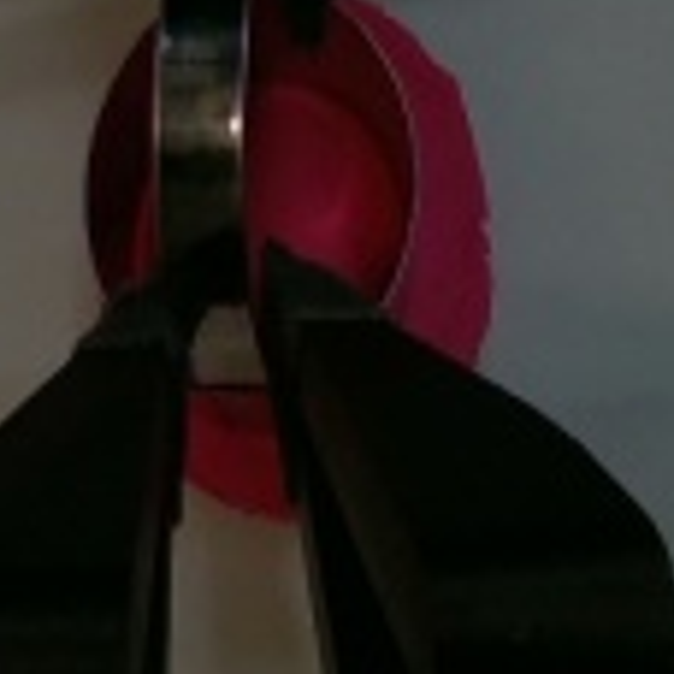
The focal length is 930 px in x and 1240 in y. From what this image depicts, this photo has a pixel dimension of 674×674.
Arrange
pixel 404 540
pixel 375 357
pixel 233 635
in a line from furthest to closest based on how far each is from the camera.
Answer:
pixel 233 635 → pixel 375 357 → pixel 404 540

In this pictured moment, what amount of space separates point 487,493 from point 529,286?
11.5 centimetres

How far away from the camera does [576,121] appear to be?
0.20 meters

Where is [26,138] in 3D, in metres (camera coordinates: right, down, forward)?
(-0.073, -0.034, 0.208)

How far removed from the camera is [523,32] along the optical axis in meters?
0.20

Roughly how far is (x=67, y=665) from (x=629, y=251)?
0.15 metres

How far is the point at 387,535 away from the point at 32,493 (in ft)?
0.11

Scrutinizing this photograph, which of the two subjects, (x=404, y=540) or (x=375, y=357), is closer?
(x=404, y=540)

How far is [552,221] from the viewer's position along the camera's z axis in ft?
0.65

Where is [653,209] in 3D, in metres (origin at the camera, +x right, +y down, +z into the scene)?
(0.062, -0.019, 0.196)

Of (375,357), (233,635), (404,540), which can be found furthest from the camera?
(233,635)

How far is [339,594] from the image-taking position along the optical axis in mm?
118

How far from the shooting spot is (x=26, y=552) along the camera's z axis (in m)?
0.07

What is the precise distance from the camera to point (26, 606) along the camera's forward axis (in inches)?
2.78

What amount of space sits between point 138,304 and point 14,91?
0.350 ft

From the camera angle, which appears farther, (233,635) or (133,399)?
(233,635)

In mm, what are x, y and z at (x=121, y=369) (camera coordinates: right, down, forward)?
(-25, 3, 106)

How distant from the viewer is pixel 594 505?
0.08m

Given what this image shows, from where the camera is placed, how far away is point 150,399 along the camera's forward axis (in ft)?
0.33

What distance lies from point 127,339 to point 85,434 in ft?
0.07

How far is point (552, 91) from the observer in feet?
0.66
